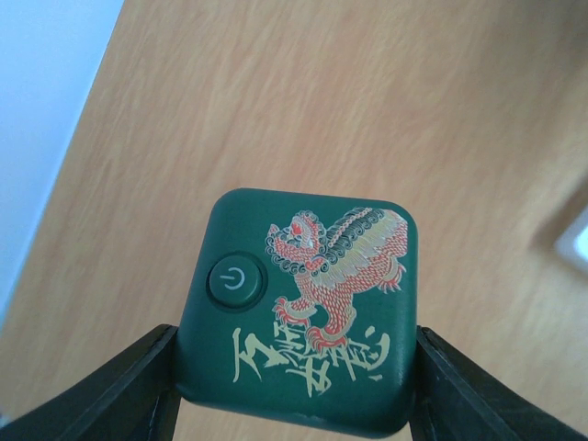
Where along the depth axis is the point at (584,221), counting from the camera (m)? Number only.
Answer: 0.251
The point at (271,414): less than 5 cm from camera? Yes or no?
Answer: no
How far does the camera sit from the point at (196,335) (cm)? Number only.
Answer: 8.4
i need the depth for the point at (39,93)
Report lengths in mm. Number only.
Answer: 374
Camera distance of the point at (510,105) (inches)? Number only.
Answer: 11.0
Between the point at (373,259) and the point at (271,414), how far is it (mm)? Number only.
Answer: 41
